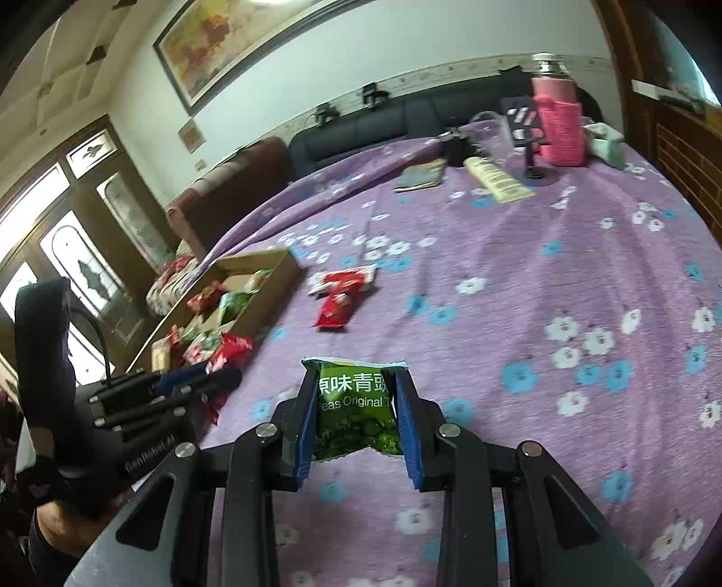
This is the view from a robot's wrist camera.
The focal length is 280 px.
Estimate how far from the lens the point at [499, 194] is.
11.7 in
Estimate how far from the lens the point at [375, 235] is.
13.8 in
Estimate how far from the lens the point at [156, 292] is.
81.9 in
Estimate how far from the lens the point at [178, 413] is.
4.6 in
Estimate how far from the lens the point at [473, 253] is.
10.1 in
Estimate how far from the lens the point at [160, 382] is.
6.2 in
